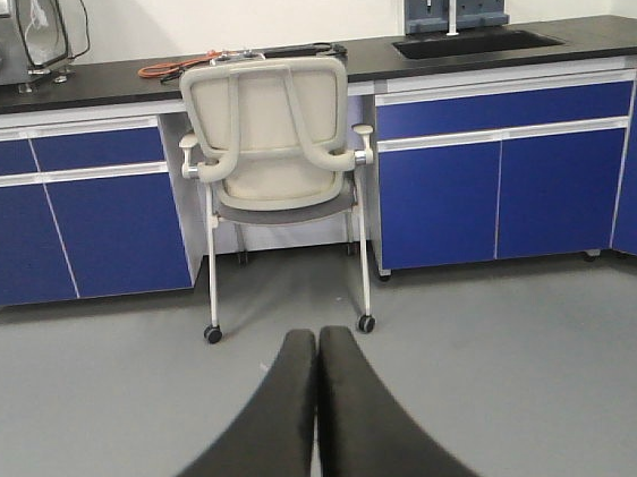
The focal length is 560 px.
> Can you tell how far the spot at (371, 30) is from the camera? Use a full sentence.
The photo places the spot at (371, 30) at a depth of 2.2 meters.
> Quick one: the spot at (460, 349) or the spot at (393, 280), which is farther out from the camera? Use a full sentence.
For the spot at (393, 280) versus the spot at (460, 349), the deeper object is the spot at (393, 280).
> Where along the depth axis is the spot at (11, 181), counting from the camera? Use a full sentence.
The distance between the lens and the spot at (11, 181) is 1.7 meters.
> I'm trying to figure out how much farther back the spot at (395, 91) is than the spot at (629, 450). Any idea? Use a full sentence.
Compared with the spot at (629, 450), the spot at (395, 91) is farther from the lens by 0.4 meters.
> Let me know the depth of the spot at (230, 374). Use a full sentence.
The spot at (230, 374) has a depth from the camera of 1.6 meters.
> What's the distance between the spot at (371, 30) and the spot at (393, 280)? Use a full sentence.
Going straight from the spot at (371, 30) to the spot at (393, 280) covers 1.0 meters.
